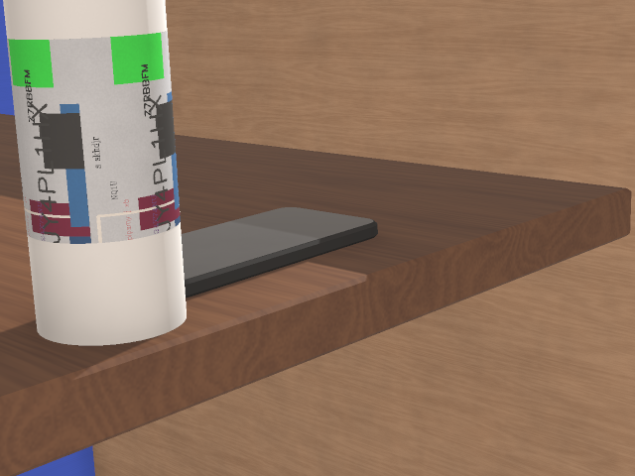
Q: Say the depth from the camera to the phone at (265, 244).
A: About 52.8 cm.
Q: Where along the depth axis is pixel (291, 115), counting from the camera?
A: About 121.1 cm.
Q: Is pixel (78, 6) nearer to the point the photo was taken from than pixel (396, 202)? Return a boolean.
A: True
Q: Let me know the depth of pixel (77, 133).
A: About 39.9 cm.
